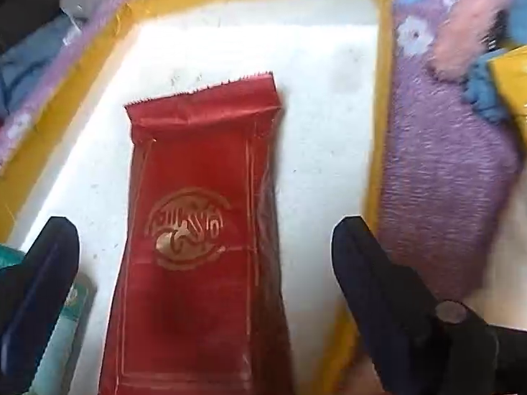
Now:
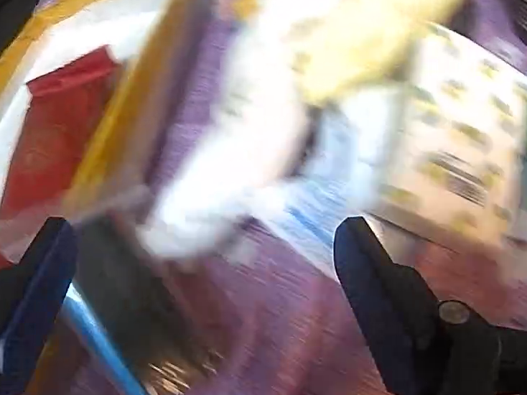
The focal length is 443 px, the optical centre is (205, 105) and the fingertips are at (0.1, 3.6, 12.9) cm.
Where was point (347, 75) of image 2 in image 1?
out of view
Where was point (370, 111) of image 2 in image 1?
out of view
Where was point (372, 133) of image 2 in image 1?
out of view
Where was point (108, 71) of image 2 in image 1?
[267, 109]
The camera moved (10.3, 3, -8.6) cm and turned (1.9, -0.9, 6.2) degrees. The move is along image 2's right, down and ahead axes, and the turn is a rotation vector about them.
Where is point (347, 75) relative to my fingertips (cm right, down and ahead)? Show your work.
Match in image 1: out of view, so can't triangulate
Depth by eye ≈ 17.2 cm
Right of the camera ≈ 5.7 cm
Down from the camera ≈ -1.2 cm
From the fingertips = (right, down, depth) - fingertips = (5.7, -1.2, 17.2) - (0.1, 3.6, 12.9) = (5.6, -4.8, 4.3) cm
Between the fingers? no
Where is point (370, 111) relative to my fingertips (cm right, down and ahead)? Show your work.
Match in image 1: out of view, so can't triangulate
Depth by eye ≈ 16.8 cm
Right of the camera ≈ 6.6 cm
Down from the camera ≈ 0.2 cm
From the fingertips = (right, down, depth) - fingertips = (6.6, 0.2, 16.8) - (0.1, 3.6, 12.9) = (6.5, -3.4, 3.9) cm
Between the fingers? no
